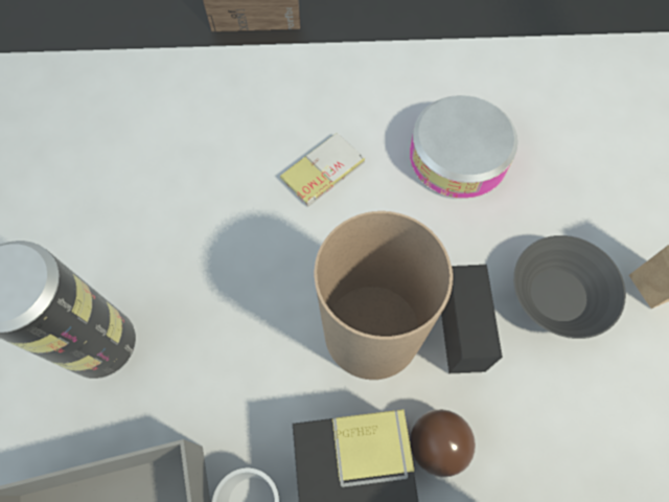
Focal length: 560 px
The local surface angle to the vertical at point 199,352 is 90°.
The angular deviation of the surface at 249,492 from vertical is 90°.
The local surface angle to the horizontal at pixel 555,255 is 50°.
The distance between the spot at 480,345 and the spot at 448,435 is 6.1 cm.
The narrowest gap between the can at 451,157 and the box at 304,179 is 3.9 cm.
